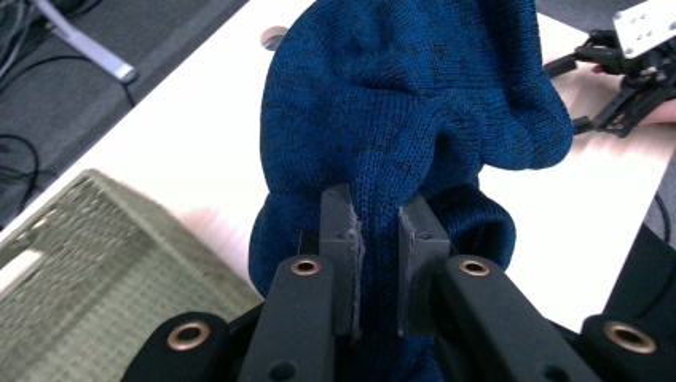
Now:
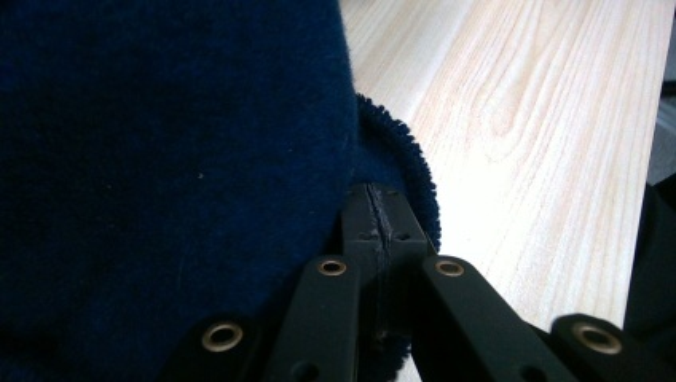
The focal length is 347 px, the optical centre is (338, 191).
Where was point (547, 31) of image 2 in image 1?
[583, 192]
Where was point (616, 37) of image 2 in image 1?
[621, 193]
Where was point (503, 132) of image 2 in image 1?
[555, 240]
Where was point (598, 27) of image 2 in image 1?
[611, 188]
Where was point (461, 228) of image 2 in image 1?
[535, 276]
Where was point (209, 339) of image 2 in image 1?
on the gripper
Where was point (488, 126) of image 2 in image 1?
[549, 237]
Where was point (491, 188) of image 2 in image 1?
[548, 262]
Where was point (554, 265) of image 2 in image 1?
[573, 292]
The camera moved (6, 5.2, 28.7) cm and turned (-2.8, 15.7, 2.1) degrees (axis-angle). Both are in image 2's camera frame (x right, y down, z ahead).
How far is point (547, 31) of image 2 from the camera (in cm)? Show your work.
In image 1: (583, 192)
Lens distortion: small
Without the rotation = (583, 192) rotated by (2.8, -15.7, -2.1) degrees = (461, 170)
Parallax in y = 170 − 31 = 139 px
Pixels from centre = 170 − 191 = -21 px
Depth = (focal length × move down − pixels from centre × move ahead) / parallax = (347 × 5.2 − (-21) × 28.7) / 139 = (1804.4 − (-602.7)) / 139 = 2407.1 / 139 = 17.3 cm
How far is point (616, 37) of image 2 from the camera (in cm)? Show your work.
In image 1: (621, 193)
Lens distortion: small
Without the rotation = (621, 193) rotated by (2.8, -15.7, -2.1) degrees = (489, 170)
Parallax in y = 170 − 37 = 133 px
Pixels from centre = 170 − 191 = -21 px
Depth = (focal length × move down − pixels from centre × move ahead) / parallax = (347 × 5.2 − (-21) × 28.7) / 133 = (1804.4 − (-602.7)) / 133 = 2407.1 / 133 = 18.1 cm
